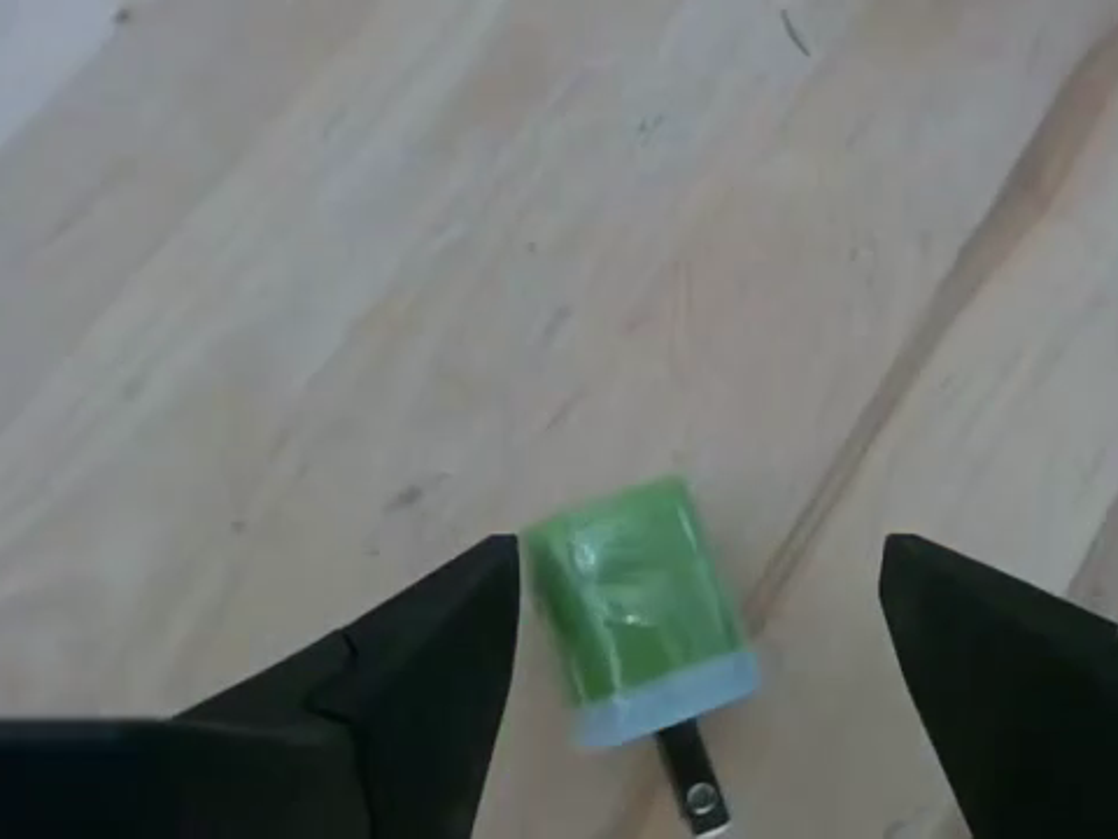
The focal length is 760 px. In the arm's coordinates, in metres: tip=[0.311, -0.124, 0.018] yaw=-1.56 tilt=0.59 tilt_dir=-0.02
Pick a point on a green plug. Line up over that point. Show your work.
Green plug: at (627, 611)
Spot straight below the gripper: (697, 558)
Gap right in the picture ≈ -0.010 m
Gap up in the picture ≈ -0.008 m
Picture right, in the arm's axes = (cos(yaw), sin(yaw)) = (cos(-1.56), sin(-1.56)) = (0.011, -1.000)
Picture up, in the arm's axes = (-sin(yaw), cos(yaw)) = (1.000, 0.011)
Move = gap right × picture right + gap up × picture up = -0.010 × (0.011, -1.000) + (-0.008) × (1.000, 0.011) = (-0.008, 0.010) m
Goal = tip + move = (0.311, -0.124) + (-0.008, 0.010) = (0.303, -0.114) m
Length of the move = √((-0.008)² + 0.010²) = 0.013 m
Already lined up (within 0.02 m)? 0.013 < 0.02, so yes
